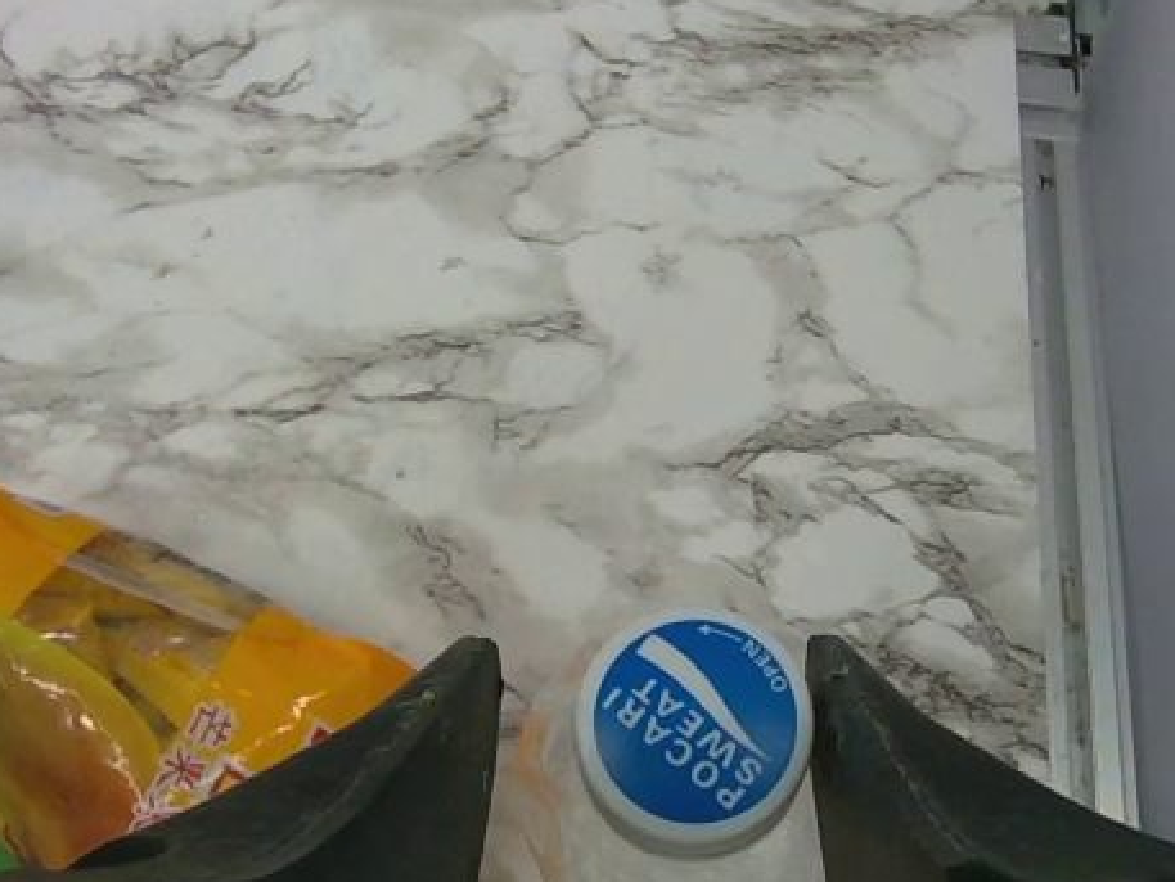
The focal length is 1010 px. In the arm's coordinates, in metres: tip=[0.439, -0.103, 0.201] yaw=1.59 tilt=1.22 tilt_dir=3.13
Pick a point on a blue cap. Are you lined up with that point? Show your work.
Blue cap: at (695, 723)
Where the gripper would land, going straight down: (649, 663)
Error right in the image ≈ 0.004 m
Error up in the image ≈ -0.013 m
Image right, in the arm's axes = (cos(yaw), sin(yaw)) = (cos(1.59), sin(1.59)) = (-0.019, 1.000)
Image up, in the arm's axes = (-sin(yaw), cos(yaw)) = (-1.000, -0.019)
Move = error right × image right + error up × image up = 0.004 × (-0.019, 1.000) + (-0.013) × (-1.000, -0.019) = (0.013, 0.004) m
New position = tip + move = (0.439, -0.103) + (0.013, 0.004) = (0.452, -0.099) m
Distance to move = √(0.013² + 0.004²) = 0.014 m
Lined up (within 0.02 m)? 0.014 < 0.02, so yes
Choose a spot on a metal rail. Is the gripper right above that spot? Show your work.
Metal rail: at (1055, 423)
Where the gripper would land, going straight down: (649, 663)
Error right in the image ≈ 0.165 m
Error up in the image ≈ 0.139 m
Image right, in the arm's axes = (cos(yaw), sin(yaw)) = (cos(1.59), sin(1.59)) = (-0.019, 1.000)
Image up, in the arm's axes = (-sin(yaw), cos(yaw)) = (-1.000, -0.019)
Move = error right × image right + error up × image up = 0.165 × (-0.019, 1.000) + 0.139 × (-1.000, -0.019) = (-0.142, 0.162) m
New position = tip + move = (0.439, -0.103) + (-0.142, 0.162) = (0.297, 0.059) m
Distance to move = √((-0.142)² + 0.162²) = 0.215 m
Lined up (within 0.02 m)? 0.215 ≥ 0.02, so no
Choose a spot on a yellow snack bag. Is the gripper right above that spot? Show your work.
Yellow snack bag: at (42, 705)
Where the gripper would land, going straight down: (649, 663)
Error right in the image ≈ -0.143 m
Error up in the image ≈ 0.012 m (as if seen from straight overhead; perspective puts the point's pixel below the landing spot)
Image right, in the arm's axes = (cos(yaw), sin(yaw)) = (cos(1.59), sin(1.59)) = (-0.019, 1.000)
Image up, in the arm's axes = (-sin(yaw), cos(yaw)) = (-1.000, -0.019)
Move = error right × image right + error up × image up = -0.143 × (-0.019, 1.000) + 0.012 × (-1.000, -0.019) = (-0.009, -0.143) m
New position = tip + move = (0.439, -0.103) + (-0.009, -0.143) = (0.430, -0.246) m
Distance to move = √((-0.009)² + (-0.143)²) = 0.143 m
Lined up (within 0.02 m)? 0.143 ≥ 0.02, so no
